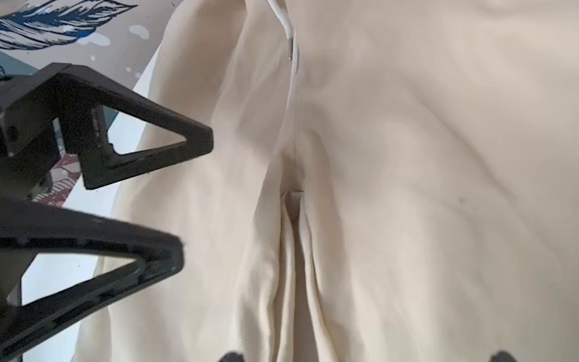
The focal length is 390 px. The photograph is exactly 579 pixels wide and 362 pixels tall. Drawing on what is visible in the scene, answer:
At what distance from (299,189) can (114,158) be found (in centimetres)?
11.0

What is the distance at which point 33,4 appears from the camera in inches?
23.03

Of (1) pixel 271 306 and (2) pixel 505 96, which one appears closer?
(2) pixel 505 96

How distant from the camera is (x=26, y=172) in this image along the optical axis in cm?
22.0

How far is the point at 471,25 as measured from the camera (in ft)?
0.644

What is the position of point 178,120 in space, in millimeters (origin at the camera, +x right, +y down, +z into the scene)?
(-61, -34, 239)

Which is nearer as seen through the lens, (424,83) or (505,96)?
(505,96)

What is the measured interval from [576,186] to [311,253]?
0.135 metres

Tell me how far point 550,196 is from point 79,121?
9.49 inches

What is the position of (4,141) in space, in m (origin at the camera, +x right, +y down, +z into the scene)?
(-0.116, -0.017, 0.191)

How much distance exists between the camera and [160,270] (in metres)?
0.164

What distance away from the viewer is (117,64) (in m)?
0.655

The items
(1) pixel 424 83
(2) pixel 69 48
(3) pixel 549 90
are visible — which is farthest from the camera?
(2) pixel 69 48

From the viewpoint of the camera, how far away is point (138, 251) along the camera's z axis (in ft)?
0.523

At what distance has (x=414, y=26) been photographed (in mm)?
228

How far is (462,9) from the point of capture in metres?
0.204

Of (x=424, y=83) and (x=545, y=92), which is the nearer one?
(x=545, y=92)

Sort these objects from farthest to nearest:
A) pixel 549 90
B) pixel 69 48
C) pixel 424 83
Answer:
pixel 69 48 > pixel 424 83 > pixel 549 90

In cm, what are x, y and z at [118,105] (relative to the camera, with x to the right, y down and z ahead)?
(-8.9, -4.0, 23.2)

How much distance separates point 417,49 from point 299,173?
0.100 metres

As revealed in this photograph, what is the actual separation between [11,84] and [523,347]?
0.252 m

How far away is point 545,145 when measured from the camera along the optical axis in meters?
0.150
